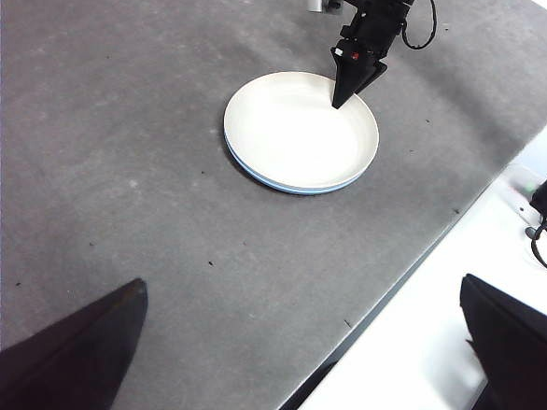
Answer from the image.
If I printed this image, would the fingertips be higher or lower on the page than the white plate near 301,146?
Lower.
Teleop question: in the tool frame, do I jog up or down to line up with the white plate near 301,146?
Down.
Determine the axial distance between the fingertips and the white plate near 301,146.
17.1 in.
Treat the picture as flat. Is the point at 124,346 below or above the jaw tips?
Below.
